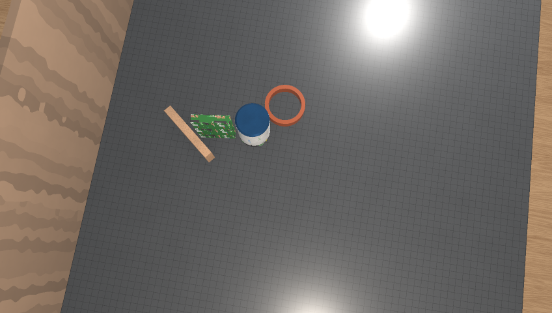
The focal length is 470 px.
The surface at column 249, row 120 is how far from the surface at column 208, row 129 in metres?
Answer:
0.095
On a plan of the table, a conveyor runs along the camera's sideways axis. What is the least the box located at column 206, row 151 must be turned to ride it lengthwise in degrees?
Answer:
48
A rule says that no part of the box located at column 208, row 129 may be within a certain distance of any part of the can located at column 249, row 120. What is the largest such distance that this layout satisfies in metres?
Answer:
0.007
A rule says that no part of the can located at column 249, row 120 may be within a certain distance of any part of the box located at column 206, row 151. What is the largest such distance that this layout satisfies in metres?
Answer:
0.073
